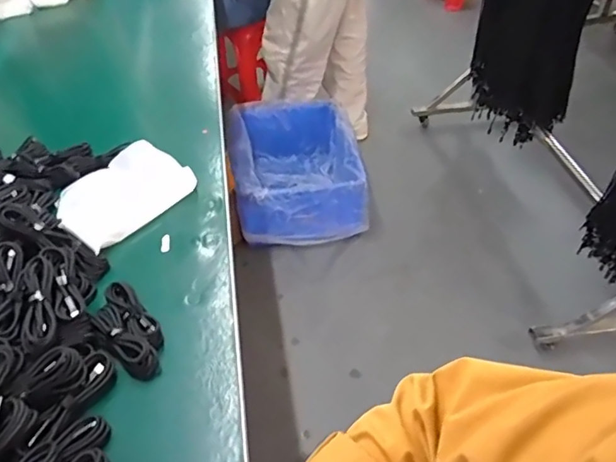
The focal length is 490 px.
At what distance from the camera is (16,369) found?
0.476 meters

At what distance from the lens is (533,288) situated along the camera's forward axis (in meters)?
1.489

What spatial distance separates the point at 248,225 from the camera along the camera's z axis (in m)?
1.600

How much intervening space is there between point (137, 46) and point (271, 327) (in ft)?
3.133

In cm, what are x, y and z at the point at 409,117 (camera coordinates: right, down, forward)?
(44.1, -49.1, 214.2)

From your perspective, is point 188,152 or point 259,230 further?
point 188,152

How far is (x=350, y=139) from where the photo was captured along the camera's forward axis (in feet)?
5.677

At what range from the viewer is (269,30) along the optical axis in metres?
1.711

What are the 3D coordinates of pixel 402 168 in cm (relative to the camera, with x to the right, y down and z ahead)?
(39.1, -25.6, 203.5)

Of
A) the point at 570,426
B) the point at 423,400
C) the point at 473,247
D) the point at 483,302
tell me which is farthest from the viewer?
the point at 473,247

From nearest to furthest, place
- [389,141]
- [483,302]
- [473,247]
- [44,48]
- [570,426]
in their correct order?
[570,426]
[44,48]
[483,302]
[473,247]
[389,141]

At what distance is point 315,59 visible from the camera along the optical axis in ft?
5.771

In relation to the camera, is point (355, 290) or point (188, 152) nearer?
point (355, 290)

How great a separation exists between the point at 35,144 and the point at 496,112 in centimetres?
156.5

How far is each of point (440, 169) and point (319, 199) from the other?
712mm

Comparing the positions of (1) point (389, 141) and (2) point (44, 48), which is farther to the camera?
(1) point (389, 141)

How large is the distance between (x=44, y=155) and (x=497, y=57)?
142.6 centimetres

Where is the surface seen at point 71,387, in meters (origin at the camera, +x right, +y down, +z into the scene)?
(-0.237, 0.157, 0.484)

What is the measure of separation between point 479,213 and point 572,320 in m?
0.495

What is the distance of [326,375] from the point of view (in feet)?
4.417

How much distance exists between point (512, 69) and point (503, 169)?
0.384m

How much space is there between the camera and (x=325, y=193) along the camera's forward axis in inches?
61.22

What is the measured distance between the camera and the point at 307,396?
4.252ft
